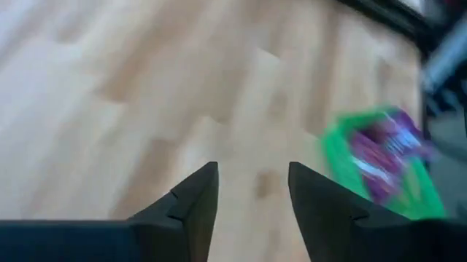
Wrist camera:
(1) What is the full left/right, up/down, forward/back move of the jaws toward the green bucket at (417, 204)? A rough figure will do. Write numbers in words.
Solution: right twenty-three centimetres, down fourteen centimetres, forward sixteen centimetres
